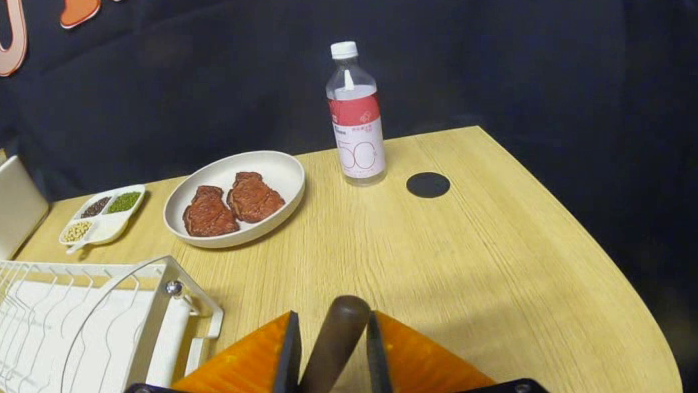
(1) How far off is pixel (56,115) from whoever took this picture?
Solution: Roughly 49.0 centimeters.
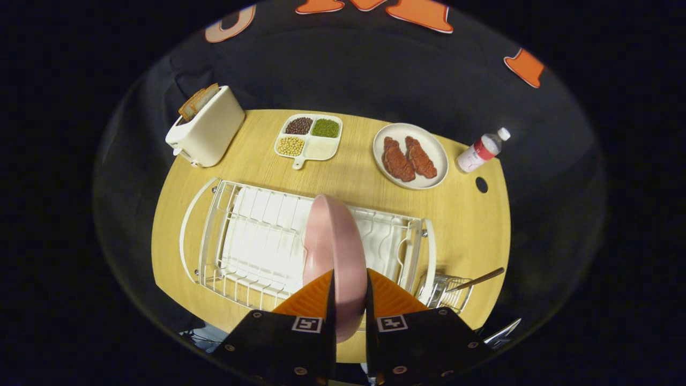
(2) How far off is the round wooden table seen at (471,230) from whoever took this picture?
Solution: Roughly 35.1 centimeters.
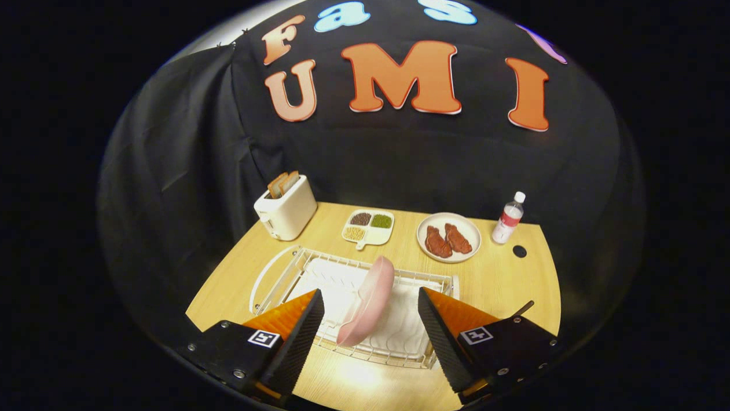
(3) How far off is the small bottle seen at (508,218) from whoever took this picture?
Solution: Roughly 39.9 centimeters.
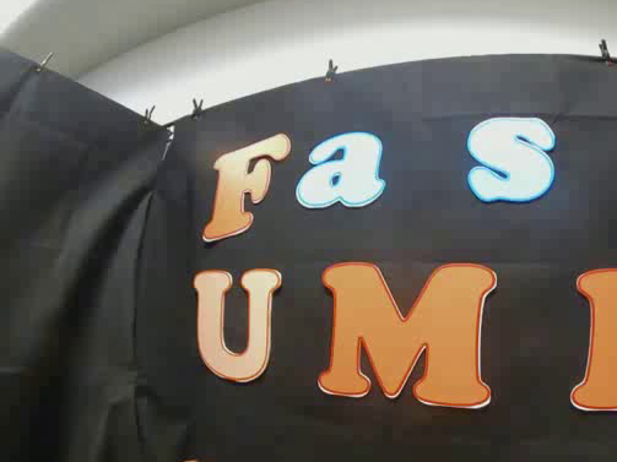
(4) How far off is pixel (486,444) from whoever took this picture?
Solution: Roughly 56.7 centimeters.
